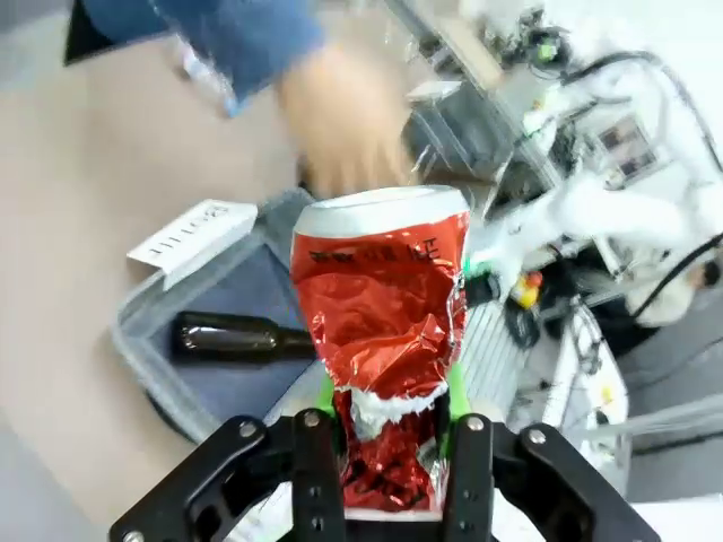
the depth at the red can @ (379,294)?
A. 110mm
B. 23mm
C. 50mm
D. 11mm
A
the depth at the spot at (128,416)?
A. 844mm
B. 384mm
B
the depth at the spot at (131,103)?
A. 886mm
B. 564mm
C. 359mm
B
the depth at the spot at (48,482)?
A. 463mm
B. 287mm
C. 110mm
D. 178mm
B
